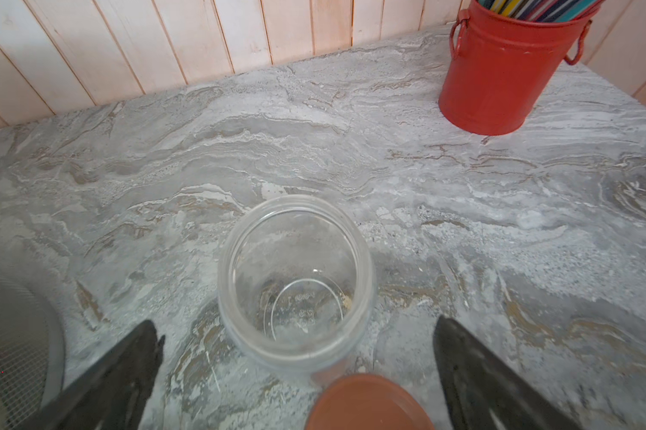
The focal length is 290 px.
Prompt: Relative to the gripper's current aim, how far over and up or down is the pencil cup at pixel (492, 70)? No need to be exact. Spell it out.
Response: One hundred seventy-eight millimetres right, then forty-nine millimetres up.

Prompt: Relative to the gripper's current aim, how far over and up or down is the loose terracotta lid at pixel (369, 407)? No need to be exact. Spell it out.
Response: Forty-two millimetres right, then one hundred eleven millimetres down.

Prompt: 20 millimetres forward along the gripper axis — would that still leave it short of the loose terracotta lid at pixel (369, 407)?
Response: Yes.

